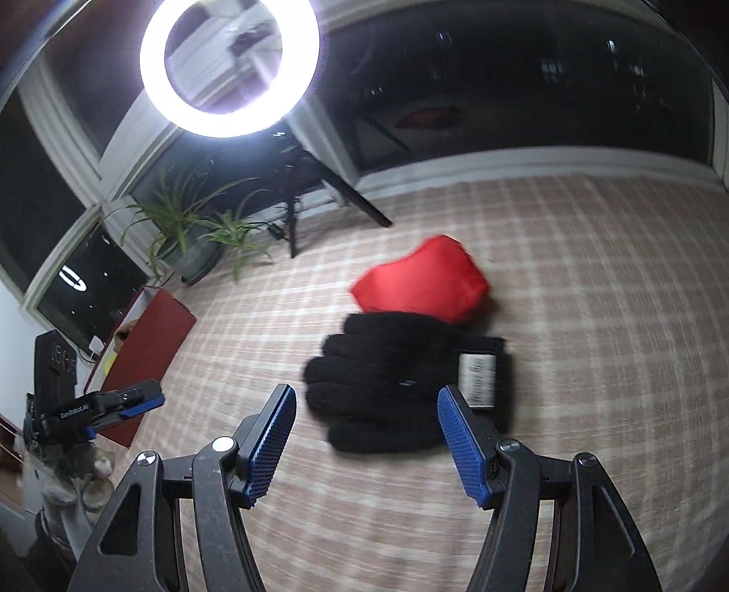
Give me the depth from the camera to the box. 39.4 cm
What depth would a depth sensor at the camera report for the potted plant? 52.5 cm
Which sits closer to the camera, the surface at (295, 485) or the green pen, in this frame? I can't tell, because I don't see any green pen.
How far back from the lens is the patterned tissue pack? I can't find the patterned tissue pack in this picture.
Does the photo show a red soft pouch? Yes
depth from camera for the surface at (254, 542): 19.2 cm
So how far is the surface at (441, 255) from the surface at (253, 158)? 46.0 cm
